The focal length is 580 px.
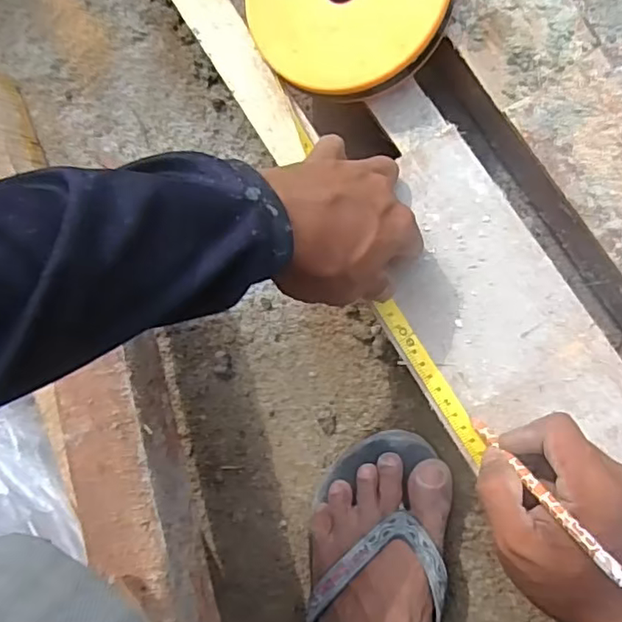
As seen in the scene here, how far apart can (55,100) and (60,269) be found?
1.350 ft

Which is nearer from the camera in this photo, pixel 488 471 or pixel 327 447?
pixel 488 471

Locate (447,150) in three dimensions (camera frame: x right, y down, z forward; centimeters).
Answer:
(9.4, -11.0, 38.8)

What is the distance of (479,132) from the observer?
0.447m

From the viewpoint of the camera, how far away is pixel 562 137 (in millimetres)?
361

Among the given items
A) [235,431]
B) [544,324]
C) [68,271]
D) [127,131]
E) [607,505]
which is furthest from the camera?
[127,131]

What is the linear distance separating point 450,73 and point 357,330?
0.707 feet

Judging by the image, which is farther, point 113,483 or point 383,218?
point 113,483

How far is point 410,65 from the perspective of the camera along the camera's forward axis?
0.385 meters

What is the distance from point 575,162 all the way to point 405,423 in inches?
9.04

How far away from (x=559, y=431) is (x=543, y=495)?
3.6cm

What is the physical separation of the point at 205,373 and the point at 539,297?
0.279 meters

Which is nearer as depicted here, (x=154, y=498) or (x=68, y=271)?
(x=68, y=271)

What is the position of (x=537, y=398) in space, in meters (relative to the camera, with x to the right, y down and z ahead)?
(0.149, 0.057, 0.362)

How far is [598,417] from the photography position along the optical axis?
35.3 centimetres

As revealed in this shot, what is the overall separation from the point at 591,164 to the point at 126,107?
40.2 centimetres

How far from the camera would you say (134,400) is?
37.6 cm

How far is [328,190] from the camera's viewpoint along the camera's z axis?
304mm

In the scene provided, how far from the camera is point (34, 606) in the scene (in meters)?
0.122

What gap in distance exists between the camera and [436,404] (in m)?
0.376

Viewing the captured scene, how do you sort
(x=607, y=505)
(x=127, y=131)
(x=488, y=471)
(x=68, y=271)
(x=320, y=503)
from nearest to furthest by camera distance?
(x=68, y=271) → (x=607, y=505) → (x=488, y=471) → (x=320, y=503) → (x=127, y=131)

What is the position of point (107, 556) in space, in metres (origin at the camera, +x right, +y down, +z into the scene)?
(-0.124, 0.152, 0.373)

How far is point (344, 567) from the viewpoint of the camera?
407 mm
